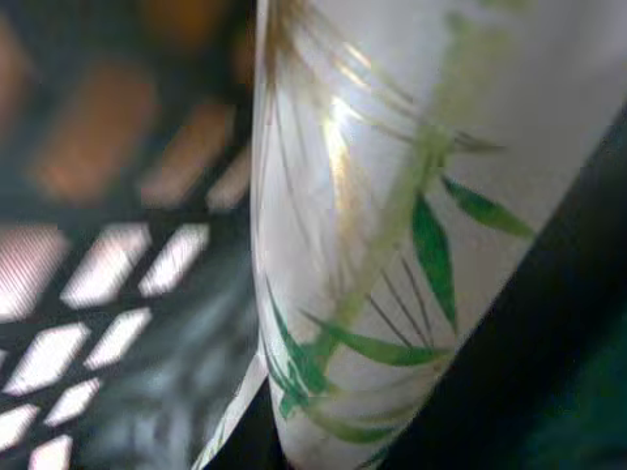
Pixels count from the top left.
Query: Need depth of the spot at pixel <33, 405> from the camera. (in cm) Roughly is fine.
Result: around 13 centimetres
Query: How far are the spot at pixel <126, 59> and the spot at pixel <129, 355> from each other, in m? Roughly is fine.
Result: around 0.12 metres
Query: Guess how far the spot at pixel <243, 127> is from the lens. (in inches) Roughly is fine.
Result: around 4 inches
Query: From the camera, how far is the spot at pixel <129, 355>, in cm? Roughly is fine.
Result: around 15 centimetres
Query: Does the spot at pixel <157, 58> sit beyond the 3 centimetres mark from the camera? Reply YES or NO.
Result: YES
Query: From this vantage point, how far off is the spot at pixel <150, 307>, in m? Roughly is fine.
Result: around 0.14 metres
